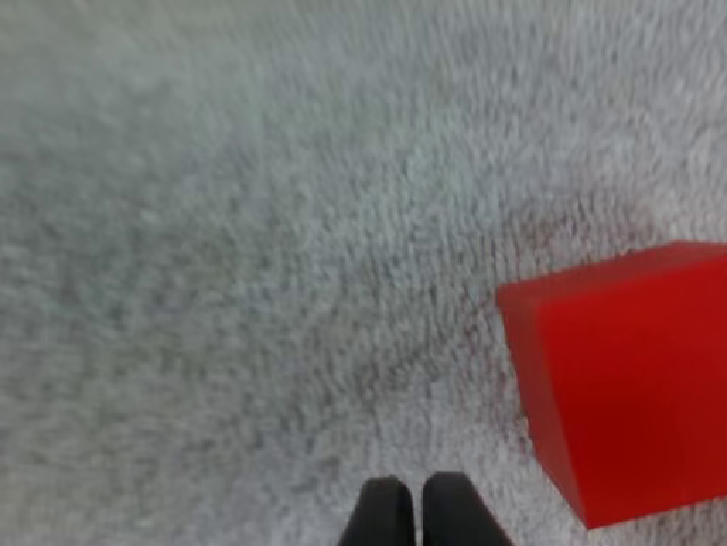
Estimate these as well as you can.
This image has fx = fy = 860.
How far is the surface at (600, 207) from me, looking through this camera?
Roughly 6.8in from the viewpoint.
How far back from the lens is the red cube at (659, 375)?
5.3in, roughly.
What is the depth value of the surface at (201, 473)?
Its depth is about 6.8in.
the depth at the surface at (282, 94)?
6.8in or so.
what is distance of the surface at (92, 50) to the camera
Its depth is about 6.8in.
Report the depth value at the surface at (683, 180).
I'd estimate 6.7in.
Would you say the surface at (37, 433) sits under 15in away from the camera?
Yes.
